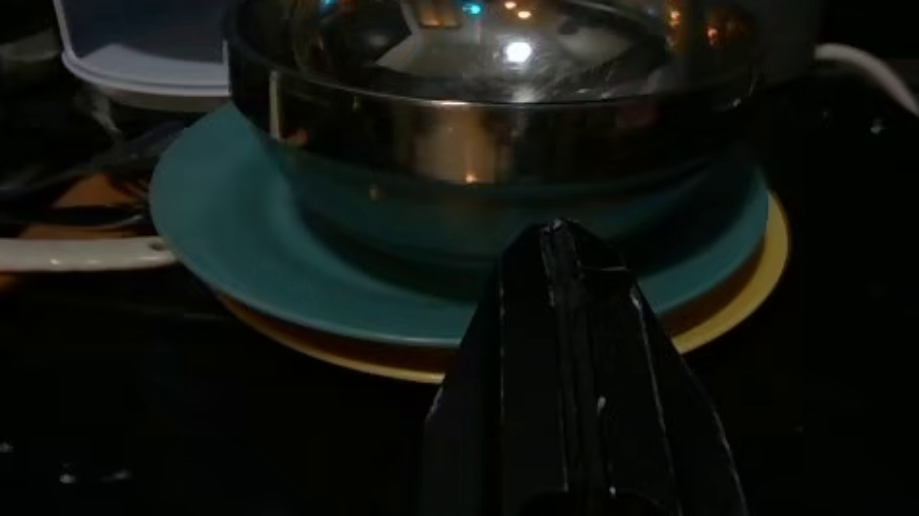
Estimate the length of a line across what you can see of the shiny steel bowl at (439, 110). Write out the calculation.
Real span: about 14.5 cm
Edges: (244, 115), (745, 103)
Span in the image = sqrt((745 - 244)^2 + (115 - 103)^2) = 501 px
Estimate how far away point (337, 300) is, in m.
0.225
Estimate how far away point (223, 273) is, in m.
0.228
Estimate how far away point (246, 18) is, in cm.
26.2
